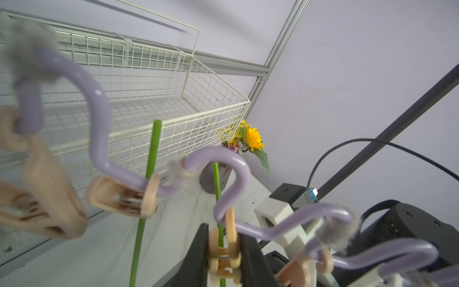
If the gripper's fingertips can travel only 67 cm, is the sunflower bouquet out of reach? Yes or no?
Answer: no
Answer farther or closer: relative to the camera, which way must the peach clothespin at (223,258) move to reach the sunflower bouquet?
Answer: farther
